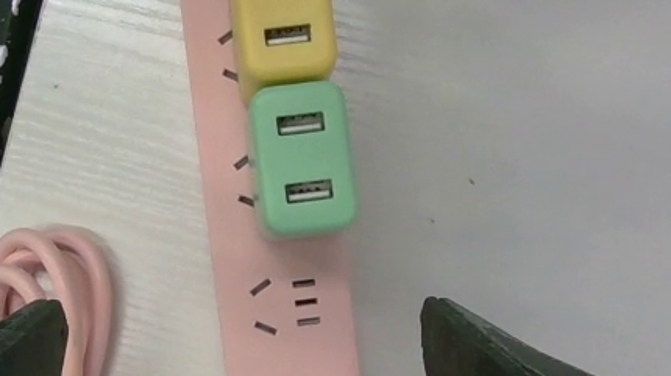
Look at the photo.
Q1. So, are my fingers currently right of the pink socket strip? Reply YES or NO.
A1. NO

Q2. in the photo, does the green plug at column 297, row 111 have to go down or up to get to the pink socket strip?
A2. Down

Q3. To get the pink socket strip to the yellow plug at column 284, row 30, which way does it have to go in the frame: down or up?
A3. Up

